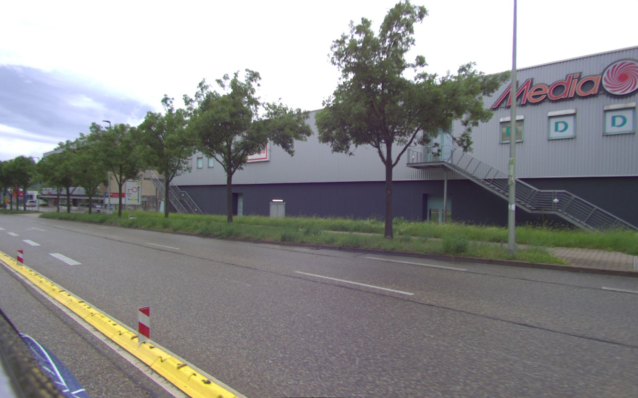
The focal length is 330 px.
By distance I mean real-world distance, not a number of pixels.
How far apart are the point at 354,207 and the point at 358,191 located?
138 cm

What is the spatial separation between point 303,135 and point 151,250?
11.1 m

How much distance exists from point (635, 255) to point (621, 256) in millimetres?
428

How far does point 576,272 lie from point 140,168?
100 ft

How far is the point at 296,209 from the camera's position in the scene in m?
34.1

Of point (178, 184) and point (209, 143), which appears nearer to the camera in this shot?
point (209, 143)

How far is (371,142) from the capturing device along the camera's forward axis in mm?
15697

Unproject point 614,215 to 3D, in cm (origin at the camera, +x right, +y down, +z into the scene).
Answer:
(1671, 97, 1844)

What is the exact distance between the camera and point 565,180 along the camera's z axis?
20.1m

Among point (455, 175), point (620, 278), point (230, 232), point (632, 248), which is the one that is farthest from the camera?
point (455, 175)

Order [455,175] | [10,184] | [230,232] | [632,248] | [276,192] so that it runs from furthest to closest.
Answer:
[10,184], [276,192], [455,175], [230,232], [632,248]

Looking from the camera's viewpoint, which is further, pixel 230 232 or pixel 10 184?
pixel 10 184

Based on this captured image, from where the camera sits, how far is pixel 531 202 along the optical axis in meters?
20.9

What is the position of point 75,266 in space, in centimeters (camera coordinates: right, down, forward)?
(-601, 167, 834)

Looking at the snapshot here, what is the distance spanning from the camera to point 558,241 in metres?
12.2

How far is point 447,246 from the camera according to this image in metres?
10.4

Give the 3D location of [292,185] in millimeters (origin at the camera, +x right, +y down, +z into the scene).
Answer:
(-2196, -1258, 34490)

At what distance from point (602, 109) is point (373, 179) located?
15.0 m

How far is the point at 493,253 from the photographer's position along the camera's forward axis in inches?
392

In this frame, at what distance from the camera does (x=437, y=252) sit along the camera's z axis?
1055cm

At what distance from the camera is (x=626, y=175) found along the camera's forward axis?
59.8 ft

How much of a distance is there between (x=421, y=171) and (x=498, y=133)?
5684 millimetres

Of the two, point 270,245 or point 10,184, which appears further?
point 10,184
